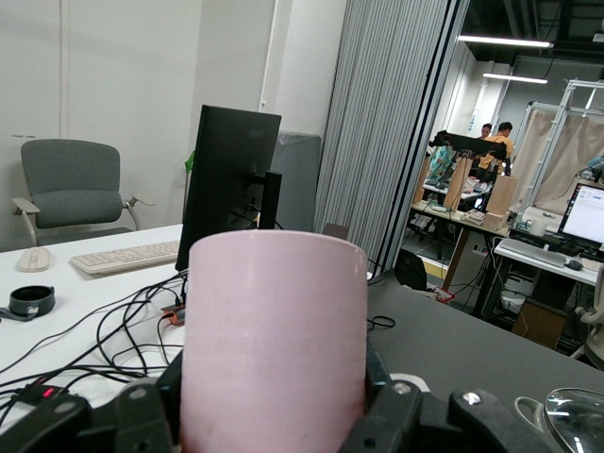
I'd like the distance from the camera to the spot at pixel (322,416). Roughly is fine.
That's 11 cm.
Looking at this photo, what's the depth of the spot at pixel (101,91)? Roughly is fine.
That's 201 cm.
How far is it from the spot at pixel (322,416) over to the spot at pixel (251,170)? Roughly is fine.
About 86 cm apart.
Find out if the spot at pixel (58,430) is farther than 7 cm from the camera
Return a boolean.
True
